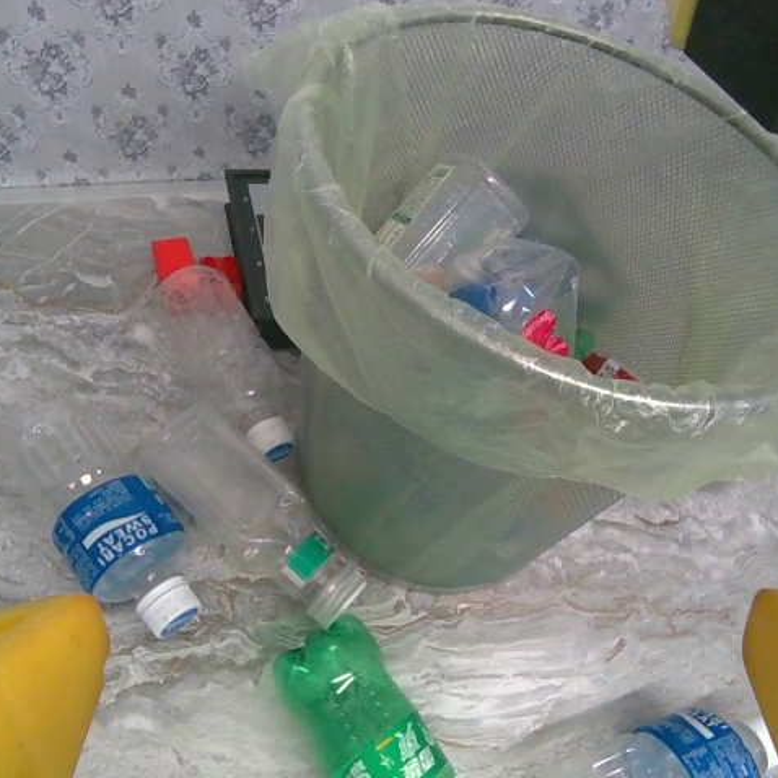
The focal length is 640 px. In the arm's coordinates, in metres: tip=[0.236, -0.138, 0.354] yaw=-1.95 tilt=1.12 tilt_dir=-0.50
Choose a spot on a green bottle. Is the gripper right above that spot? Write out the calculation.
Green bottle: at (357, 705)
Where the gripper would land: below the image
Error right in the image ≈ 0.035 m
Error up in the image ≈ 0.045 m
Image right, in the arm's axes = (cos(yaw), sin(yaw)) = (cos(-1.95), sin(-1.95)) = (-0.370, -0.929)
Image up, in the arm's axes = (-sin(yaw), cos(yaw)) = (0.929, -0.370)
Move = error right · image right + error up · image up = 0.035 · (-0.370, -0.929) + 0.045 · (0.929, -0.370) = (0.029, -0.049) m
Goal = tip + move = (0.236, -0.138) + (0.029, -0.049) = (0.265, -0.187) m
Distance to move = √(0.029² + (-0.049)²) = 0.057 m
Lined up (within 0.02 m)? 0.057 ≥ 0.02, so no
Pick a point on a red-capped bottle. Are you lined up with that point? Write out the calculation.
Red-capped bottle: at (202, 323)
Where the gripper would land: below the image
Error right in the image ≈ -0.097 m
Error up in the image ≈ 0.296 m
Image right, in the arm's axes = (cos(yaw), sin(yaw)) = (cos(-1.95), sin(-1.95)) = (-0.370, -0.929)
Image up, in the arm's axes = (-sin(yaw), cos(yaw)) = (0.929, -0.370)
Move = error right · image right + error up · image up = -0.097 · (-0.370, -0.929) + 0.296 · (0.929, -0.370) = (0.311, -0.019) m
Goal = tip + move = (0.236, -0.138) + (0.311, -0.019) = (0.547, -0.157) m
Distance to move = √(0.311² + (-0.019)²) = 0.312 m
Lined up (within 0.02 m)? 0.312 ≥ 0.02, so no
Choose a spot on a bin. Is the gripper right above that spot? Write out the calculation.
Bin: at (422, 485)
Where the gripper would land: below the image
Error right in the image ≈ 0.045 m
Error up in the image ≈ 0.125 m
Image right, in the arm's axes = (cos(yaw), sin(yaw)) = (cos(-1.95), sin(-1.95)) = (-0.370, -0.929)
Image up, in the arm's axes = (-sin(yaw), cos(yaw)) = (0.929, -0.370)
Move = error right · image right + error up · image up = 0.045 · (-0.370, -0.929) + 0.125 · (0.929, -0.370) = (0.099, -0.088) m
Goal = tip + move = (0.236, -0.138) + (0.099, -0.088) = (0.335, -0.226) m
Distance to move = √(0.099² + (-0.088)²) = 0.132 m
Lined up (within 0.02 m)? 0.132 ≥ 0.02, so no
